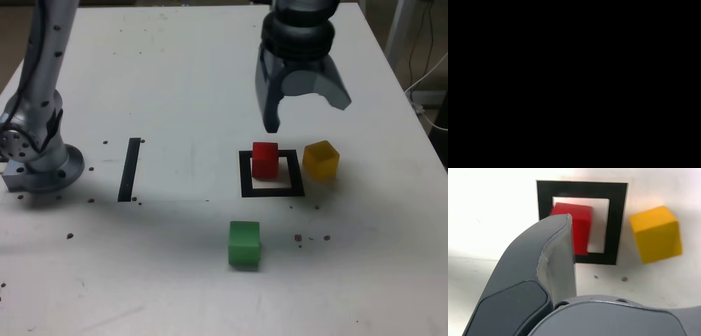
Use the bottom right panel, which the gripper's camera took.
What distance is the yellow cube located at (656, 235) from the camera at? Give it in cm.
19.3
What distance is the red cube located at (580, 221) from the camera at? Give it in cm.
19.2
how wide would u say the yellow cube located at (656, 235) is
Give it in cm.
4.2
